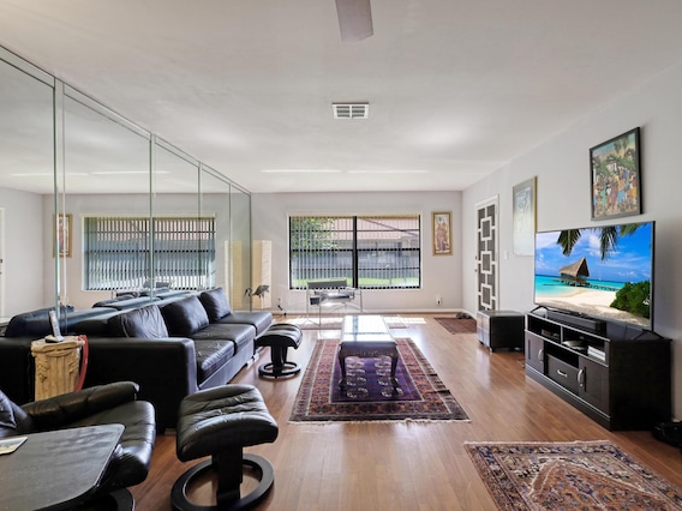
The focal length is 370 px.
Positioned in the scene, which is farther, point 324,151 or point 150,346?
point 324,151

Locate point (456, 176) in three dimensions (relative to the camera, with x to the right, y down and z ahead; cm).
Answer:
(199, -135, 623)

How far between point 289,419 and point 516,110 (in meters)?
3.34

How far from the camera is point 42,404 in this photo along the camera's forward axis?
200 centimetres

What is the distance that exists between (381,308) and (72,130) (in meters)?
5.84

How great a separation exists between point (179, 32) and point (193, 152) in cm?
274

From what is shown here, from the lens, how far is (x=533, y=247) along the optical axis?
448 centimetres

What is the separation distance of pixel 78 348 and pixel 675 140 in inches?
173

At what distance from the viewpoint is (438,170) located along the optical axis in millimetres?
5746

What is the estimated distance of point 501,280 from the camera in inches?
219

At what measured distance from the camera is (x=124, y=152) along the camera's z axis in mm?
3971

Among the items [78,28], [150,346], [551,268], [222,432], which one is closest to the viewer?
[222,432]

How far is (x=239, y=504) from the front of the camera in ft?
6.13

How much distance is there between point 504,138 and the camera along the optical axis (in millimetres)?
4166

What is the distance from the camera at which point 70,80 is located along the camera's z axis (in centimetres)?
289

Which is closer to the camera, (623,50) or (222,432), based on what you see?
(222,432)

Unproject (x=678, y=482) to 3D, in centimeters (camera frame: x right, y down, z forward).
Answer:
(187, 126, 196)

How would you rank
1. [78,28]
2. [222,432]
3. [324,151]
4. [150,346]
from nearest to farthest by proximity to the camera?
[222,432] → [78,28] → [150,346] → [324,151]

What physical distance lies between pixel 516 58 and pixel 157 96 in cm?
280

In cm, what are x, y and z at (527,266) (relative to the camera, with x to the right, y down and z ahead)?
(243, 15, 468)

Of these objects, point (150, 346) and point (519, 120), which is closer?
point (150, 346)

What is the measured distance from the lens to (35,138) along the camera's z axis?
114 inches

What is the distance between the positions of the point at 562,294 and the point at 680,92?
70.6 inches
